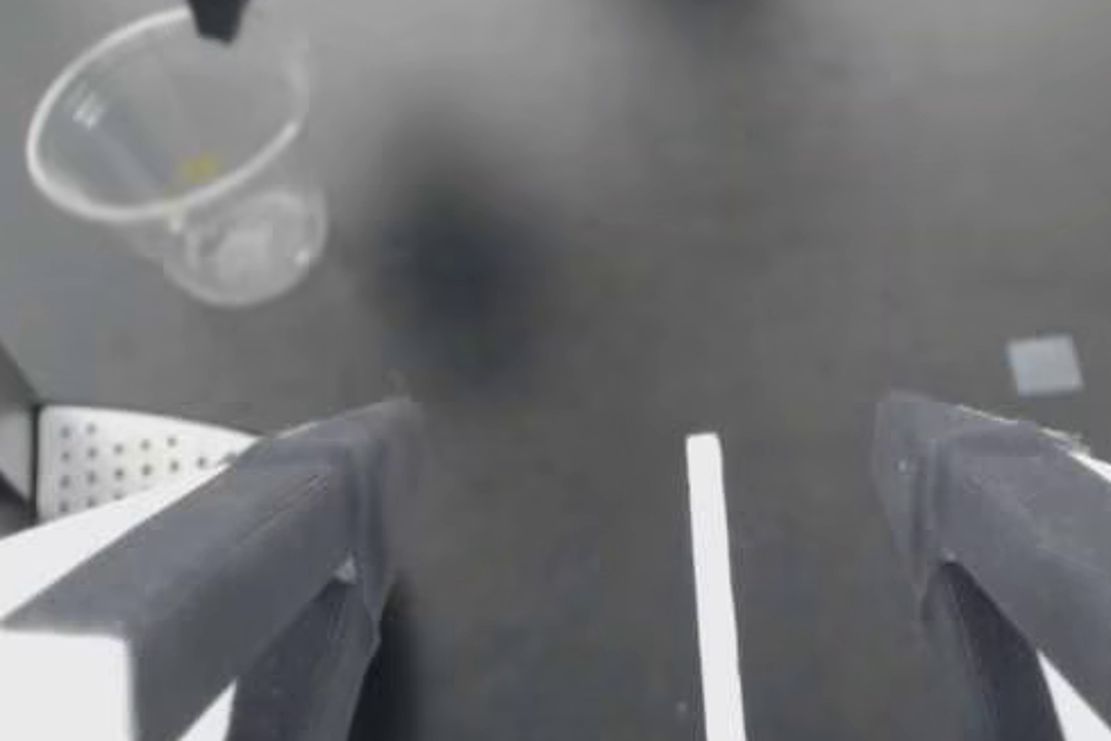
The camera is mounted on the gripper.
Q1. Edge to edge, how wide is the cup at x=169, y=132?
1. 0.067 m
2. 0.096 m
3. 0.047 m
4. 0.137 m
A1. 2

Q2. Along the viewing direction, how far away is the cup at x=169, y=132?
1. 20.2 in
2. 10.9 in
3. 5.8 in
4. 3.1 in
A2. 1

